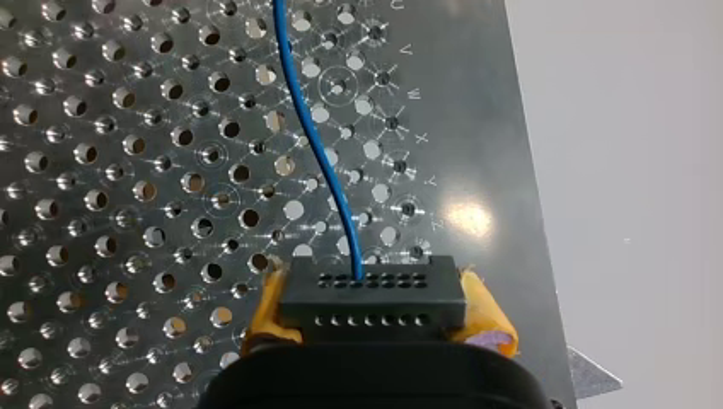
Q1. Distance of the black connector at pixel (375, 295) from the lens?
(a) 21 cm
(b) 11 cm
(c) 39 cm
A1. b

Q2. the depth at the table at pixel (128, 171)?
(a) 11 cm
(b) 22 cm
A2. b

Q3. Of the point at (449, 144) and the point at (394, 379), which is a longer way from the camera?
(a) the point at (449, 144)
(b) the point at (394, 379)
A3. a

Q4. What's the z-distance of the point at (425, 96) from the camera?
(a) 42 cm
(b) 78 cm
(c) 23 cm
A4. c

